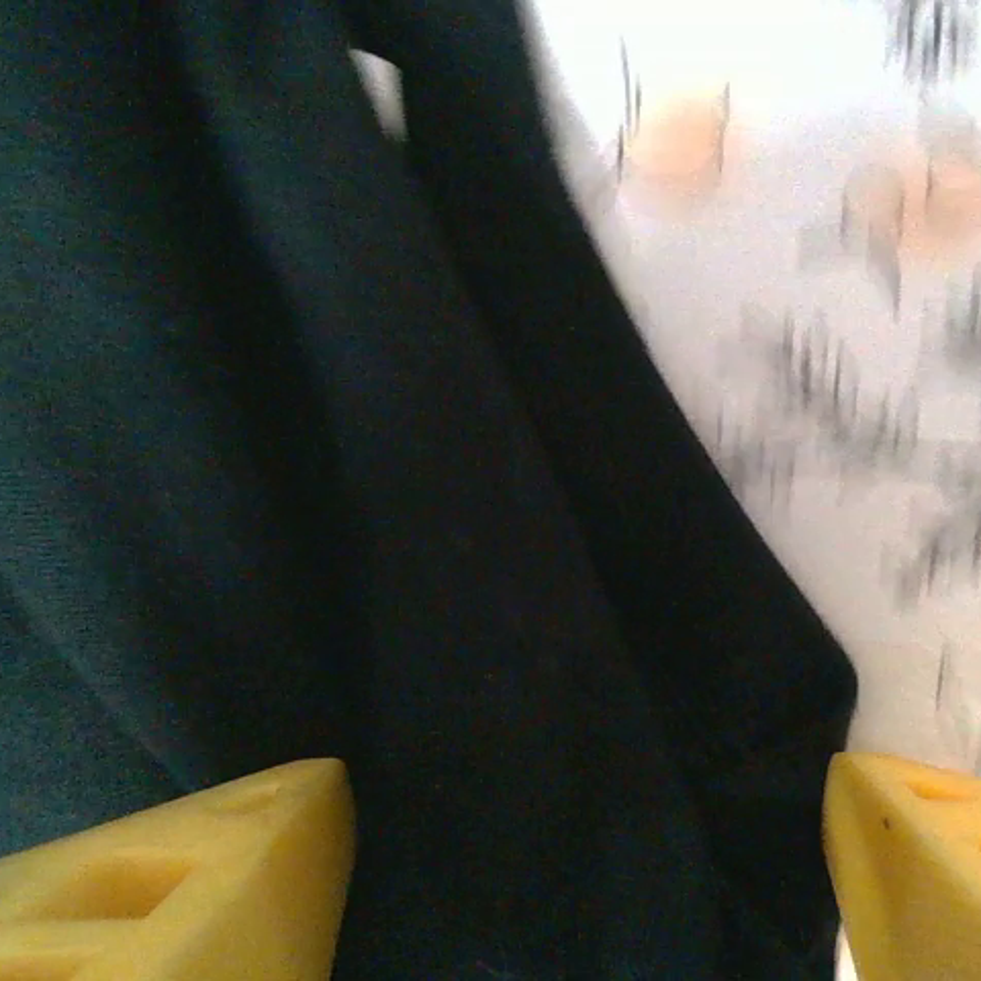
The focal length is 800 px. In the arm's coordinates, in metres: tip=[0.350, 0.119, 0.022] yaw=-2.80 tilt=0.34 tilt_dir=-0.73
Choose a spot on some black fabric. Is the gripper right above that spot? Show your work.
Black fabric: at (229, 407)
Where the gripper would land: (590, 792)
Gap right in the image ≈ -0.041 m
Gap up in the image ≈ 0.045 m
Image right, in the arm's axes = (cos(yaw), sin(yaw)) = (cos(-2.80), sin(-2.80)) = (-0.942, -0.335)
Image up, in the arm's axes = (-sin(yaw), cos(yaw)) = (0.335, -0.942)
Move = gap right × image right + gap up × image up = -0.041 × (-0.942, -0.335) + 0.045 × (0.335, -0.942) = (0.054, -0.029) m
Target = tip + move = (0.350, 0.119) + (0.054, -0.029) = (0.404, 0.090) m
Length of the move = √(0.054² + (-0.029)²) = 0.061 m
Lined up (within 0.02 m)? 0.061 ≥ 0.02, so no
